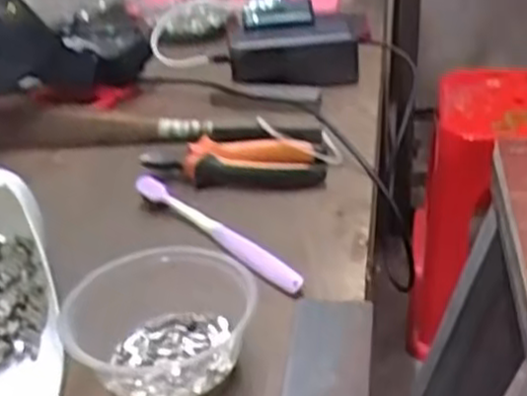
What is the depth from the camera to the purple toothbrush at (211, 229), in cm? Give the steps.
Edge pixels: (137, 178), (301, 289)
True span parallel to the image plane ≈ 14.5 cm
Apparent span = sqrt((301 - 137)^2 + (289 - 178)^2) = 198 px
Focal length ≈ 780 px
Depth = focal length * true span / apparent span = 780 * 14.5 / 198 = 57.1 cm
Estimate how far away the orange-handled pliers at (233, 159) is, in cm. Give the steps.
Edge pixels: (140, 161), (326, 165)
True span parallel to the image plane ≈ 15.4 cm
Apparent span = sqrt((326 - 140)^2 + (165 - 161)^2) = 186 px
Depth = focal length * true span / apparent span = 780 * 15.4 / 186 = 64.6 cm
